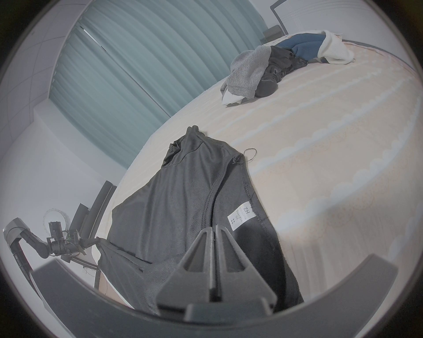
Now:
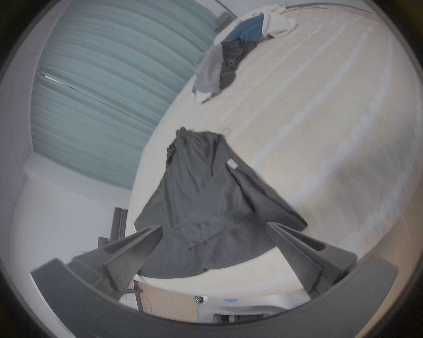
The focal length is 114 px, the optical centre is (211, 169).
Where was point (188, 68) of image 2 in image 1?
[223, 70]
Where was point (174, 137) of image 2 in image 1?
[183, 134]
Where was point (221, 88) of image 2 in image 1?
[256, 96]
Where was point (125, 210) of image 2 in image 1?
[114, 188]
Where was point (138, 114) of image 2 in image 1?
[159, 98]
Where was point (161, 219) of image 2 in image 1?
[135, 226]
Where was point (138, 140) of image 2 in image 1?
[150, 124]
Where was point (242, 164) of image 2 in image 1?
[262, 218]
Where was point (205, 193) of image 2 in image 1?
[194, 231]
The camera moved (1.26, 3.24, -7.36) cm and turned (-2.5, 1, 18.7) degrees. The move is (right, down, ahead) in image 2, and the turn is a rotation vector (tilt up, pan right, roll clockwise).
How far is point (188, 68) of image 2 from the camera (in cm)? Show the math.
Same point in image 1: (223, 70)
Lens distortion: too large to triangulate
Depth by eye: about 111.0 cm
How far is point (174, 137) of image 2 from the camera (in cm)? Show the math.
Same point in image 1: (183, 134)
Lens distortion: small
Without the rotation = (183, 134) rotated by (2.5, -1, -18.7) degrees = (170, 140)
Parallax in x = 170 - 174 = -4 px, too small to triangulate
Depth by eye: about 50.4 cm
